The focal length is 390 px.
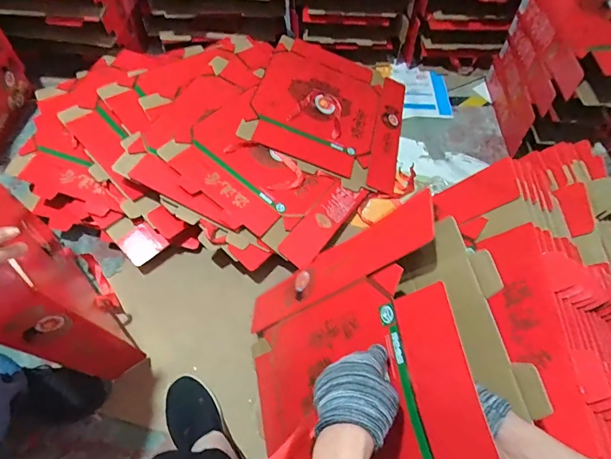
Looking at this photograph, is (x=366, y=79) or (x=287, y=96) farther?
(x=366, y=79)

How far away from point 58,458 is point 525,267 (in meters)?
0.834

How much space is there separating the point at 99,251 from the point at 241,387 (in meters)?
0.471

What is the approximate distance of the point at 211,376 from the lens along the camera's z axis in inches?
30.96

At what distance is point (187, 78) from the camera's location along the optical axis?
1.065 m

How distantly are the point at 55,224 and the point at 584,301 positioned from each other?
3.439 ft

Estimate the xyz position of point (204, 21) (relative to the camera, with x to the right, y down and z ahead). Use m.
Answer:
(-0.327, -0.678, 1.269)

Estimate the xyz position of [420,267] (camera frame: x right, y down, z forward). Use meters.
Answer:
(0.145, 0.048, 0.491)

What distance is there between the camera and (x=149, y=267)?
2.985 feet

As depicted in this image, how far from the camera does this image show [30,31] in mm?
1093

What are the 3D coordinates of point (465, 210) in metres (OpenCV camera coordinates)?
(0.259, -0.031, 0.632)

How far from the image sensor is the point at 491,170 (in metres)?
0.585

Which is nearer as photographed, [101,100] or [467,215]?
[467,215]

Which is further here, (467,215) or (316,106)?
(316,106)

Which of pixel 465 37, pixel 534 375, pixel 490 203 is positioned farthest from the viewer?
pixel 465 37

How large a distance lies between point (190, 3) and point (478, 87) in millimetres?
951

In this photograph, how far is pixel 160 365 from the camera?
0.799 m

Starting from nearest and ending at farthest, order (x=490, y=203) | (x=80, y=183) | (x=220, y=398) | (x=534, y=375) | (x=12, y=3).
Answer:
(x=534, y=375)
(x=490, y=203)
(x=220, y=398)
(x=80, y=183)
(x=12, y=3)

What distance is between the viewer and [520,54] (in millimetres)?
1075

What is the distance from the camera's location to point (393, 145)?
112.6 centimetres

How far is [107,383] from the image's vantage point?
762 millimetres

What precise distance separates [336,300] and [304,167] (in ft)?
1.661

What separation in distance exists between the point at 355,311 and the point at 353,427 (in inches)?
7.08
